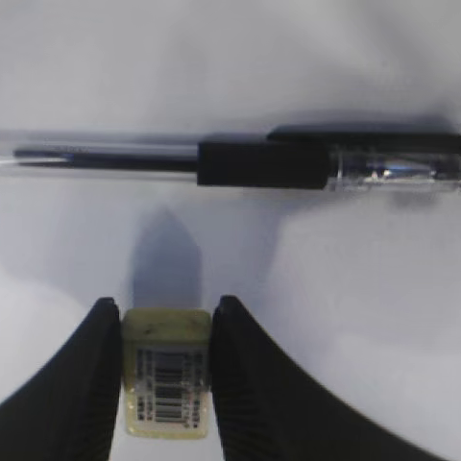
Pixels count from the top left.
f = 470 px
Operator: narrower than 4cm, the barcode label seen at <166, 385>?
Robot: yep
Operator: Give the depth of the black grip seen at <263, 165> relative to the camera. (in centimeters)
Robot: 10.8cm
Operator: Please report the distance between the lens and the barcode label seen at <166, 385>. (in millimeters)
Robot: 114mm
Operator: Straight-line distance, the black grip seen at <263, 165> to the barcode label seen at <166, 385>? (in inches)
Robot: 2.2in
